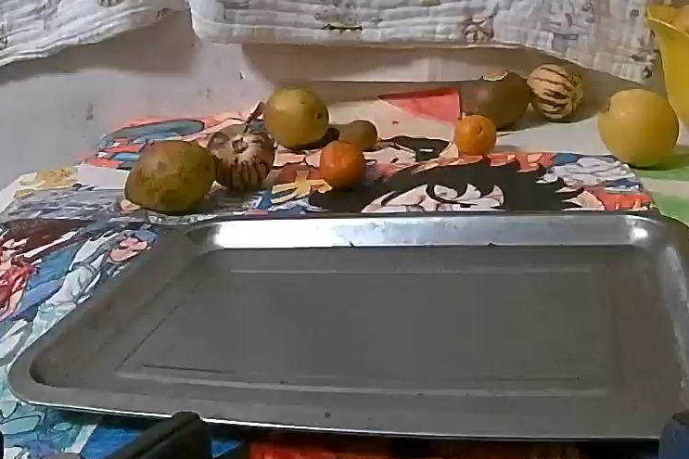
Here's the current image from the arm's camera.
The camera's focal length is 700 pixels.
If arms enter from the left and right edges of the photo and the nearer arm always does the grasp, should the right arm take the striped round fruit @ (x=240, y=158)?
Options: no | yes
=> no
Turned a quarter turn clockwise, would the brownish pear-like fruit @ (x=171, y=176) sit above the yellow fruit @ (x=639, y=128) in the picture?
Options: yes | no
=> yes
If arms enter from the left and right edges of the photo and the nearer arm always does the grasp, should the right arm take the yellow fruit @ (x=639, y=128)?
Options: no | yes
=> yes
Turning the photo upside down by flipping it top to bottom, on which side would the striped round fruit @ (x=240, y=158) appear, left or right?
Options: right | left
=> left
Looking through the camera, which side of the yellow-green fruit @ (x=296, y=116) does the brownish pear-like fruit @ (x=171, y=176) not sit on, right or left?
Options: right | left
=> right
